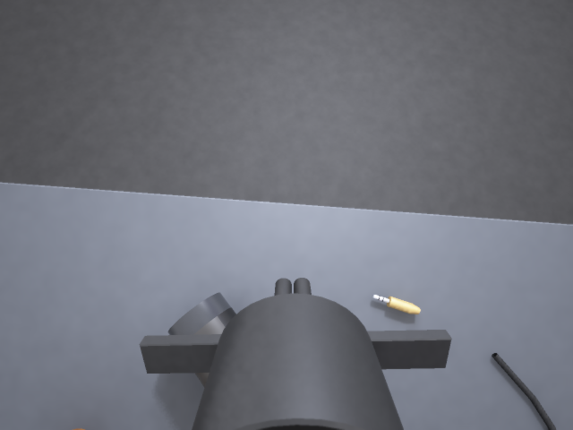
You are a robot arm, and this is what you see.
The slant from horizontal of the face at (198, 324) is 4 degrees.
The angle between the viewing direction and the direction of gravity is 18 degrees.
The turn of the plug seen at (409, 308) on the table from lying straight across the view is 18 degrees.
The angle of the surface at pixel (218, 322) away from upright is 57 degrees.
